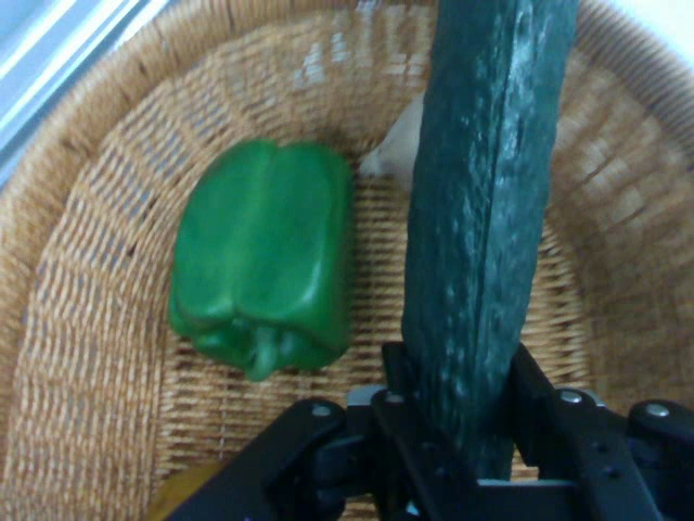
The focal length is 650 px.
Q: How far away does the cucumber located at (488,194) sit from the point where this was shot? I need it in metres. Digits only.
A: 0.141
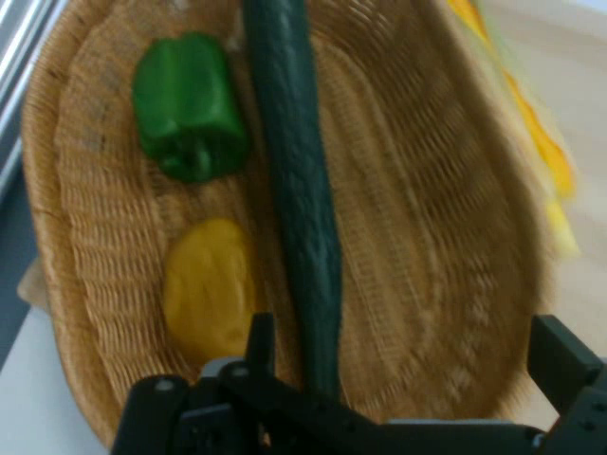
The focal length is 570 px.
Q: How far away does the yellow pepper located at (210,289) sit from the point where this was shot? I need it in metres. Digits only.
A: 0.315
